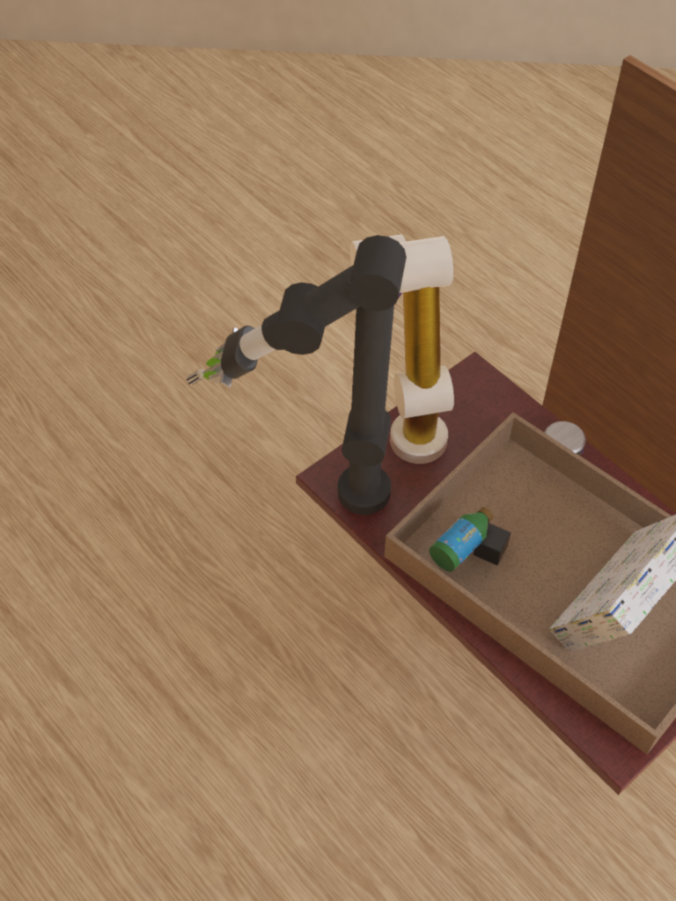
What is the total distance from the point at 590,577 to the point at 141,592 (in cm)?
125.9

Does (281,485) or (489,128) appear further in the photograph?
(489,128)

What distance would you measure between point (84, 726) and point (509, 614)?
1157 millimetres

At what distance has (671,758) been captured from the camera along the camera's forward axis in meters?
2.769

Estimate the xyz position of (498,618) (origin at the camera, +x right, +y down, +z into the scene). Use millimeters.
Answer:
(289, 302, 2120)

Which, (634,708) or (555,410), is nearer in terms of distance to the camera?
(634,708)

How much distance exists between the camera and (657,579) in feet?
6.660

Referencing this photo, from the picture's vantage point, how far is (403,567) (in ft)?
7.390

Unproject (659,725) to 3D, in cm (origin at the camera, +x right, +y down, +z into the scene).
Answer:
(54.6, 46.7, 200.0)

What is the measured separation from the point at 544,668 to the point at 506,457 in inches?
19.25

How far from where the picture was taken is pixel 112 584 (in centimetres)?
303.7

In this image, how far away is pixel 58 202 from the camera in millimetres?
3894

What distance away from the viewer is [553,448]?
236.5 centimetres

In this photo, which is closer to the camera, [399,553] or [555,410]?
[399,553]

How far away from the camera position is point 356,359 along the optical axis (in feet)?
6.600

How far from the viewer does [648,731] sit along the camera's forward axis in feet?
6.543

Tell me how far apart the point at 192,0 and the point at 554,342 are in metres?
1.889
